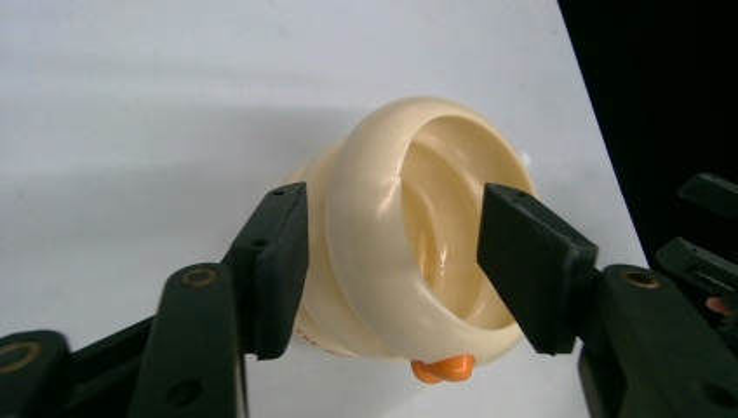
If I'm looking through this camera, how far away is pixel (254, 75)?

8.2 inches

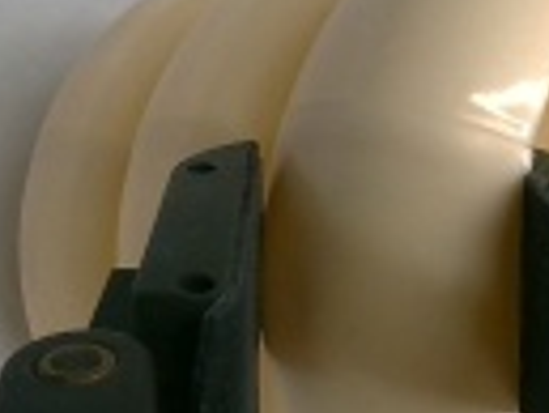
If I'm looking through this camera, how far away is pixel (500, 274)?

3.8 inches

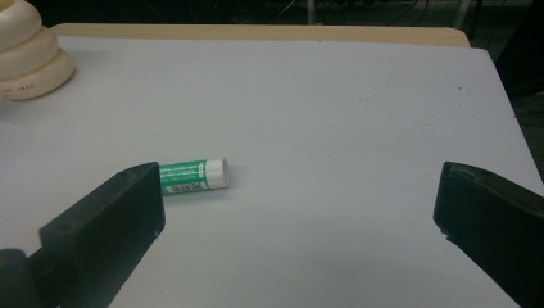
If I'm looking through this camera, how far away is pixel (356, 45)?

14.4 inches

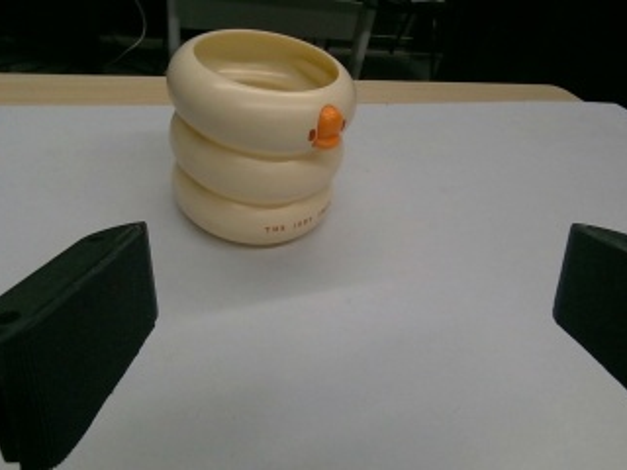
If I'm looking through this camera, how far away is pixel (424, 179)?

14.3 inches

